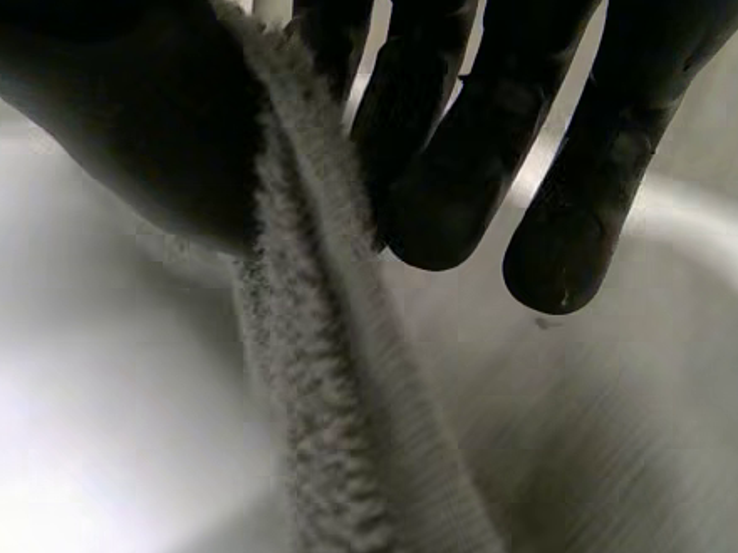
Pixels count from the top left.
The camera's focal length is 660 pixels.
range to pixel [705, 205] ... 25.3 inches
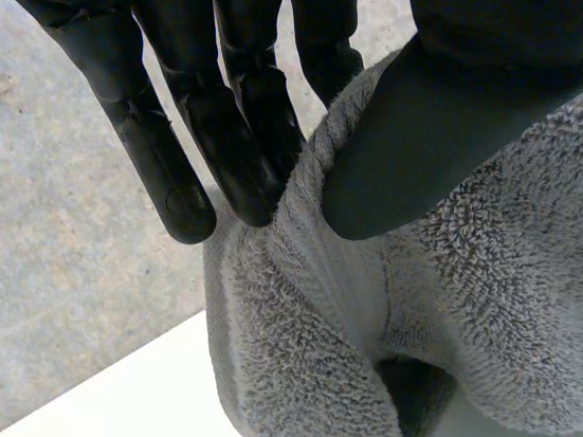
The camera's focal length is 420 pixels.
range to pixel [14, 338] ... 23.2 inches
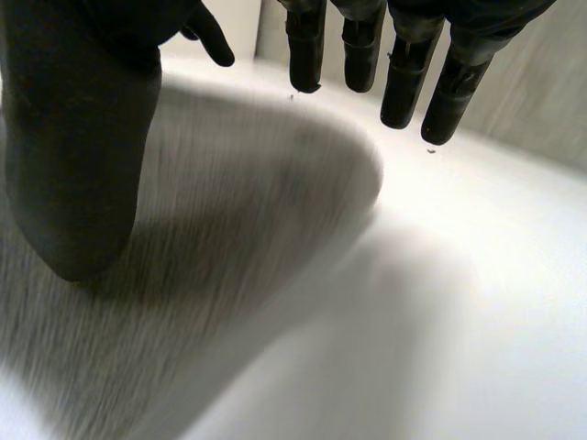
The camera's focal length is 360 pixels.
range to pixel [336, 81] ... 29.9 inches
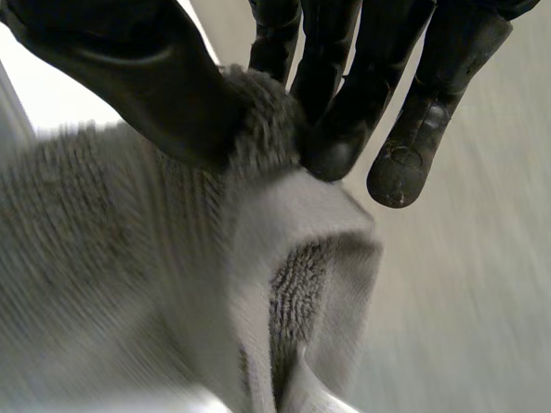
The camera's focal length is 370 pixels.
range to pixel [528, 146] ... 20.0 inches
